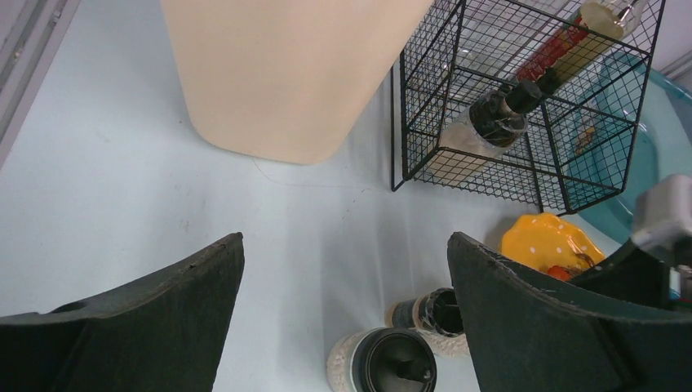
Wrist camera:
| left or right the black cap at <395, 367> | right |
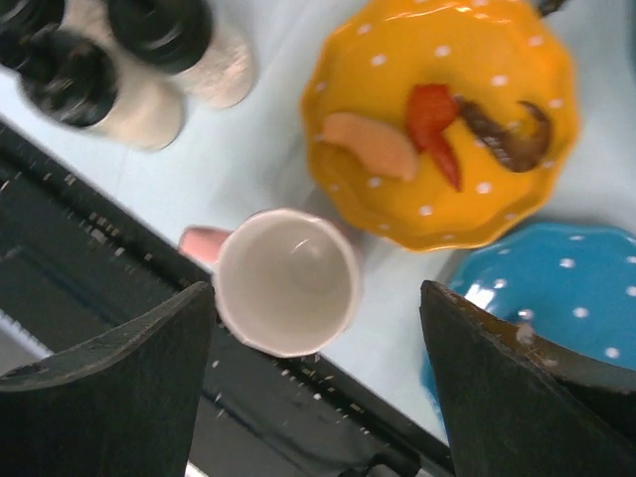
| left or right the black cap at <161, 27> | left |
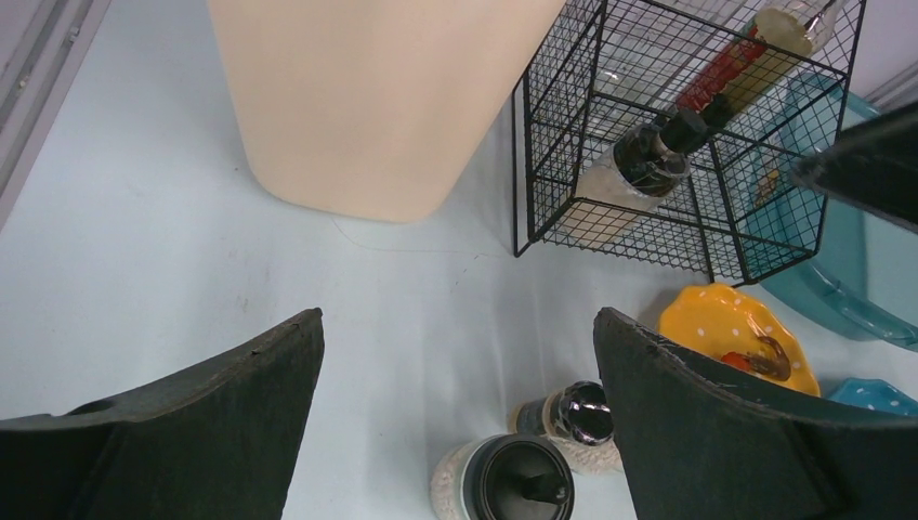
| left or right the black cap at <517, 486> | right |
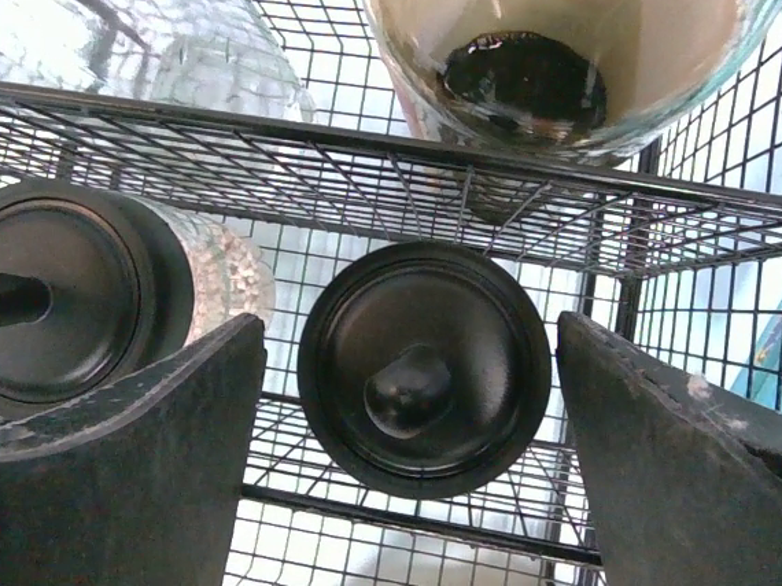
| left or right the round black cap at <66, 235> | left |
